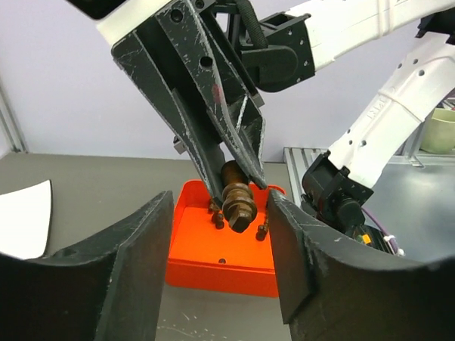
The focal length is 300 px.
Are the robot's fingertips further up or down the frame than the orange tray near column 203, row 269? The robot's fingertips are further up in the frame.
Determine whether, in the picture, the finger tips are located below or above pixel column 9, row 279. In the picture, the finger tips are above pixel column 9, row 279.
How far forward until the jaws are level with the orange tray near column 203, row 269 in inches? Looks like 2.4 inches.
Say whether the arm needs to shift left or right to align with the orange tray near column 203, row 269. That's left.
